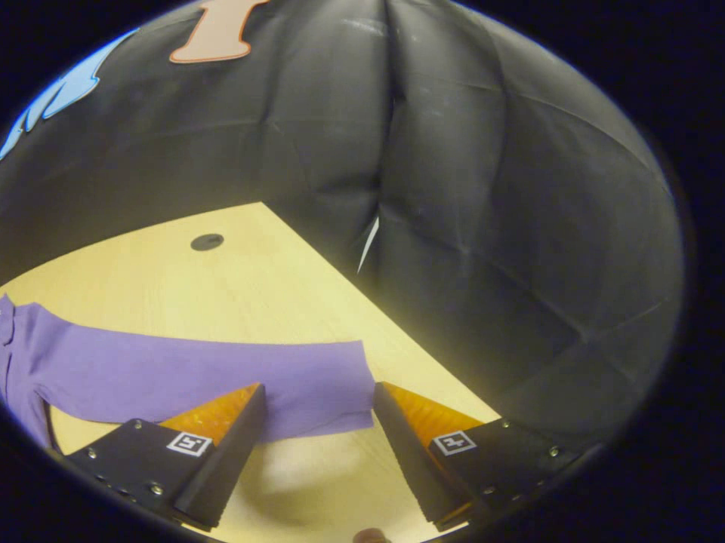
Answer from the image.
What's the distance from my viewpoint to pixel x=418, y=157?
Maybe 0.402 m.
If I'm looking through this camera, how far away is pixel x=138, y=205?
I'd estimate 0.302 m.
For this image, is pixel x=513, y=207 less than 0.2 m away from the camera?
no
Find the depth of pixel x=331, y=202.
It's roughly 0.519 m from the lens.
Is pixel x=308, y=126 nearer to the camera than pixel x=526, y=308, or the other way round?
The closer one is pixel x=526, y=308.
